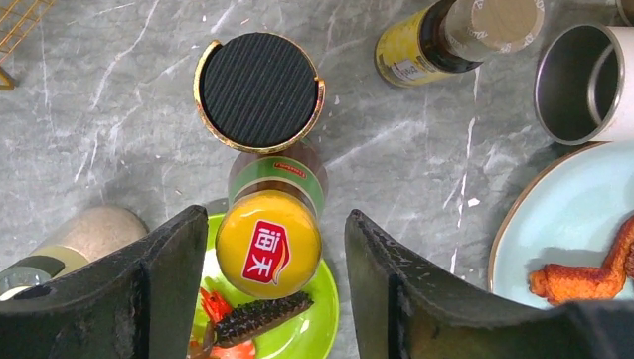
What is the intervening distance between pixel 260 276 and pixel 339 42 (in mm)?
218

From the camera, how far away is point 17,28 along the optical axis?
0.945ft

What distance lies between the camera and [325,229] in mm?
328

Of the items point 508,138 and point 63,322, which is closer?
point 63,322

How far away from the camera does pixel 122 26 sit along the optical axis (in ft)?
0.960

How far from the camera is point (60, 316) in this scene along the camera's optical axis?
5.5 centimetres

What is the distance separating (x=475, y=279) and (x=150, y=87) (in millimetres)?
286

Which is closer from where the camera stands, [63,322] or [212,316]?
[63,322]

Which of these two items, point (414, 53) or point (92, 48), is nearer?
point (414, 53)

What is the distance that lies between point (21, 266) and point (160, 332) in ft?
0.550

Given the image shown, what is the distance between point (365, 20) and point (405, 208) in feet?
0.463

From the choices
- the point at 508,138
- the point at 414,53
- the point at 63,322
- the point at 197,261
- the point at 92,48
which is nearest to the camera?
the point at 63,322

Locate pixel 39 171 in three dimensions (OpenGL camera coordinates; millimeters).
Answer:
(-207, 6, -306)

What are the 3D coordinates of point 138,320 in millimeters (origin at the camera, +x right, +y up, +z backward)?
(-35, -28, -82)

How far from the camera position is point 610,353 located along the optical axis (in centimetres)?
3.4

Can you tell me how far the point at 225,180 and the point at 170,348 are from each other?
219mm

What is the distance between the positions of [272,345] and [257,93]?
9.95 inches

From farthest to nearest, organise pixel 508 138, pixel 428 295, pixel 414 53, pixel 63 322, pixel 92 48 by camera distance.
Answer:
pixel 508 138 → pixel 92 48 → pixel 414 53 → pixel 428 295 → pixel 63 322

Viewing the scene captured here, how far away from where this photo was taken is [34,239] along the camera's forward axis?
1.033 ft

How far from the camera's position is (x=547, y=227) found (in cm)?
32.7

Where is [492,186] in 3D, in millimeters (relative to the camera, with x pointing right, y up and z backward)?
(131, -5, -330)

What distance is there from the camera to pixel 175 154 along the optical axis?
1.020ft

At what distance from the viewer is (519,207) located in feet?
1.016
